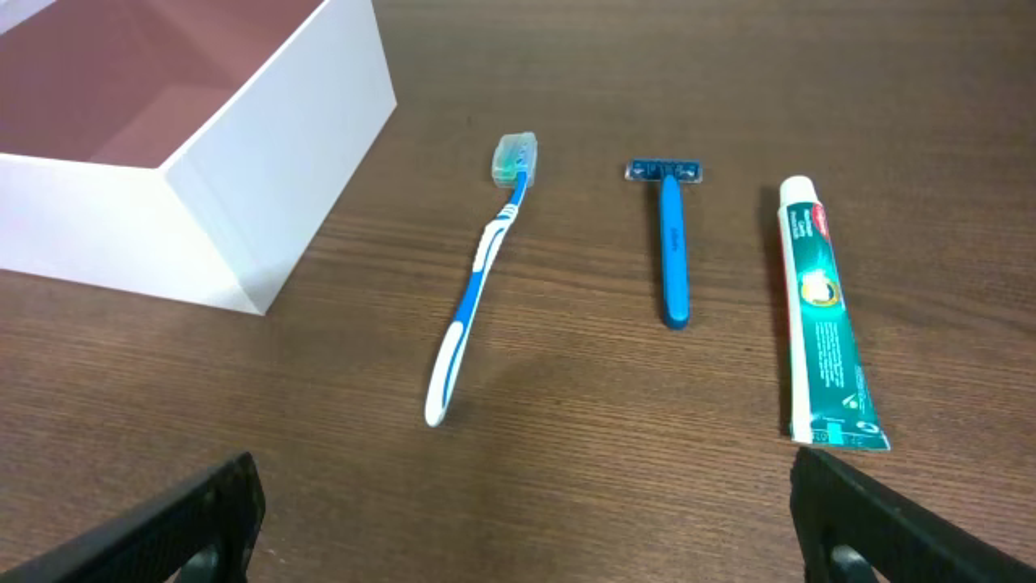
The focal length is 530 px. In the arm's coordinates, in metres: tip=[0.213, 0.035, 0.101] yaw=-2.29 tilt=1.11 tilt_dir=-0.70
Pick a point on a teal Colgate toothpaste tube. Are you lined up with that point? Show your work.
Teal Colgate toothpaste tube: pixel (836, 421)
Spot straight below the gripper: below the picture
Offset right in the picture ≈ 0.122 m
Offset up in the picture ≈ 0.058 m
Picture right, in the arm's axes = (cos(yaw), sin(yaw)) = (cos(-2.29), sin(-2.29)) = (-0.659, -0.752)
Picture up, in the arm's axes = (-sin(yaw), cos(yaw)) = (0.752, -0.659)
Move = offset right · picture right + offset up · picture up = 0.122 · (-0.659, -0.752) + 0.058 · (0.752, -0.659) = (-0.037, -0.130) m
Target = tip + move = (0.213, 0.035) + (-0.037, -0.130) = (0.176, -0.095) m
Distance to move = √((-0.037)² + (-0.130)²) = 0.135 m
Lined up (within 0.02 m)? 0.135 ≥ 0.02, so no
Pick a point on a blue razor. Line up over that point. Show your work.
Blue razor: pixel (670, 172)
Spot straight below the gripper: below the picture
Offset right in the picture ≈ 0.086 m
Offset up in the picture ≈ 0.215 m
Picture right, in the arm's axes = (cos(yaw), sin(yaw)) = (cos(-2.29), sin(-2.29)) = (-0.659, -0.752)
Picture up, in the arm's axes = (-sin(yaw), cos(yaw)) = (0.752, -0.659)
Move = offset right · picture right + offset up · picture up = 0.086 · (-0.659, -0.752) + 0.215 · (0.752, -0.659) = (0.105, -0.206) m
Target = tip + move = (0.213, 0.035) + (0.105, -0.206) = (0.318, -0.171) m
Distance to move = √(0.105² + (-0.206)²) = 0.231 m
Lined up before moving (within 0.02 m)? 0.231 ≥ 0.02, so no
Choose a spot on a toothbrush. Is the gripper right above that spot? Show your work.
Toothbrush: pixel (515, 148)
Spot straight below the gripper: below the picture
Offset right in the picture ≈ -0.005 m
Offset up in the picture ≈ 0.239 m
Picture right, in the arm's axes = (cos(yaw), sin(yaw)) = (cos(-2.29), sin(-2.29)) = (-0.659, -0.752)
Picture up, in the arm's axes = (-sin(yaw), cos(yaw)) = (0.752, -0.659)
Move = offset right · picture right + offset up · picture up = -0.005 · (-0.659, -0.752) + 0.239 · (0.752, -0.659) = (0.183, -0.154) m
Target = tip + move = (0.213, 0.035) + (0.183, -0.154) = (0.396, -0.119) m
Distance to move = √(0.183² + (-0.154)²) = 0.239 m
Lined up (within 0.02 m)? 0.239 ≥ 0.02, so no
